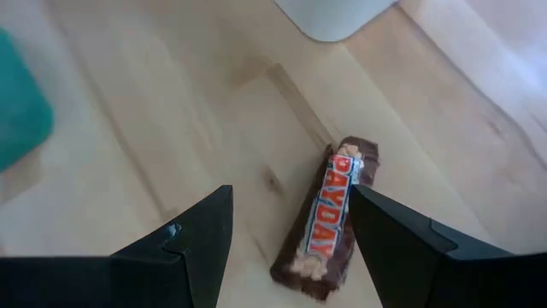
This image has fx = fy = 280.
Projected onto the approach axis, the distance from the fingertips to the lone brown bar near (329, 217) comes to 3 centimetres.
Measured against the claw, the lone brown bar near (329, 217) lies right.
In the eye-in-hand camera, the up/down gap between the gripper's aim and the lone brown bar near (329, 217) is 3 centimetres down.
